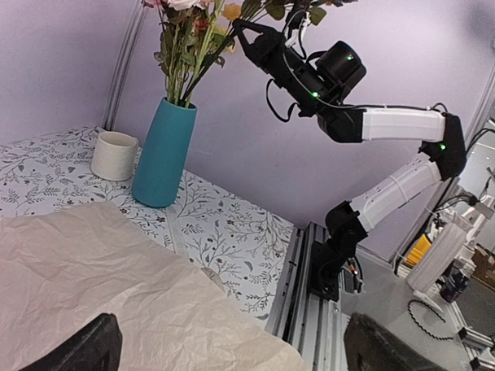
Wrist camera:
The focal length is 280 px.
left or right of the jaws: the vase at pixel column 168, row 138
left
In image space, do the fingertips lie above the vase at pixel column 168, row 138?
no
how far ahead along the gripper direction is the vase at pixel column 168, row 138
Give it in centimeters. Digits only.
42.0
